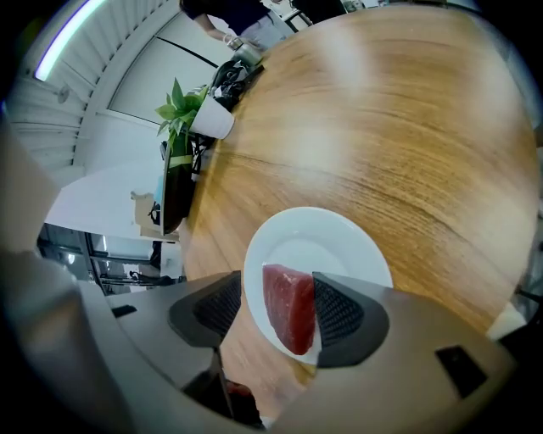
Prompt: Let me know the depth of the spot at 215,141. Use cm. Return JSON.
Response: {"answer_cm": 39.7}

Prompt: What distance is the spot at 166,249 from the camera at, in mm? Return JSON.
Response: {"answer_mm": 2616}

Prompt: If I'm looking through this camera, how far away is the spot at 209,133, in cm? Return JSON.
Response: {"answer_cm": 29.8}

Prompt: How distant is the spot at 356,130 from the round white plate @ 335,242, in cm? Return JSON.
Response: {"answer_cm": 10.7}

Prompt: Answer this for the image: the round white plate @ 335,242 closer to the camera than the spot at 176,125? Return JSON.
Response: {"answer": true}

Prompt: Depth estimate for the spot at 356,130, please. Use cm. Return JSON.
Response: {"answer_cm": 9.8}

